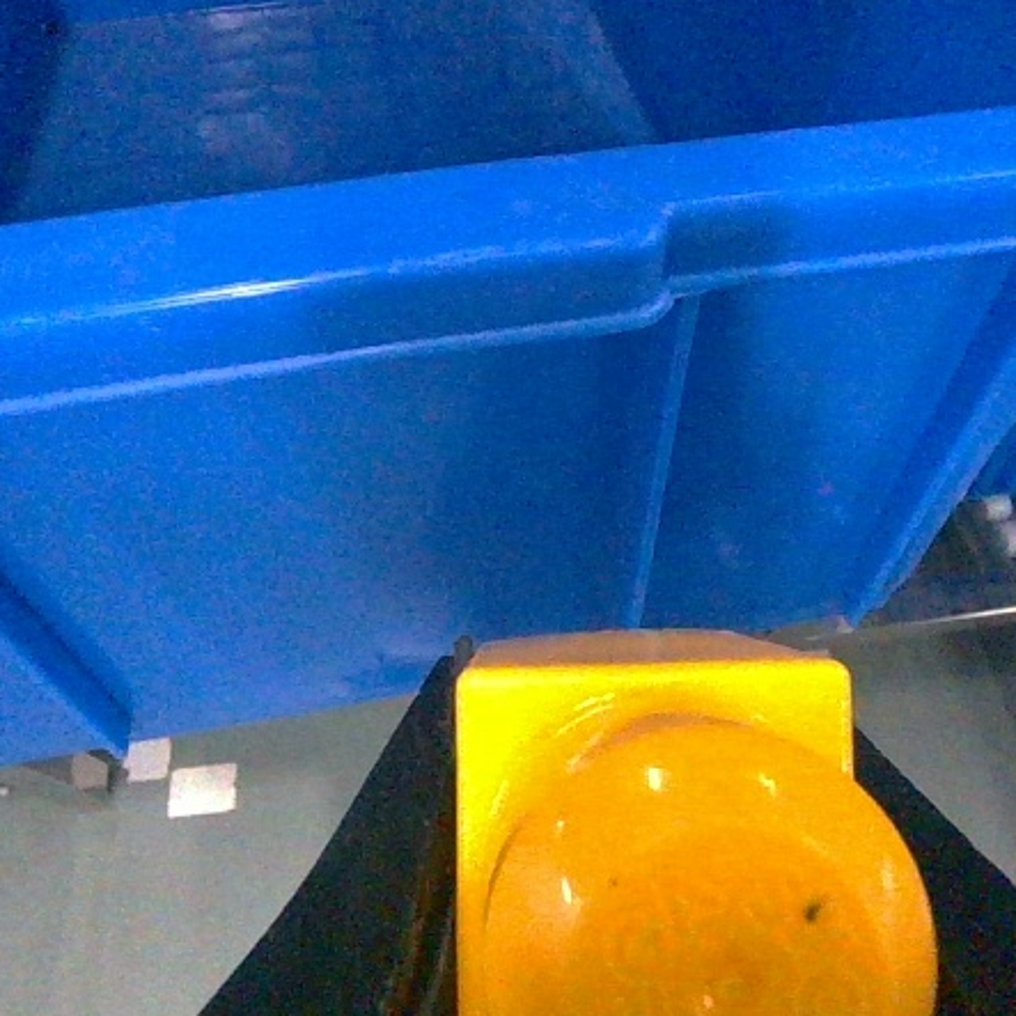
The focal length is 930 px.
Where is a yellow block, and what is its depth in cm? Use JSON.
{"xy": [673, 842], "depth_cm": 6.2}
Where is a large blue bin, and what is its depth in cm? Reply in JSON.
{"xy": [686, 237], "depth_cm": 13.0}
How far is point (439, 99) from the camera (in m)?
0.479
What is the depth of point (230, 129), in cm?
46.9
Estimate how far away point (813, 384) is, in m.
0.177
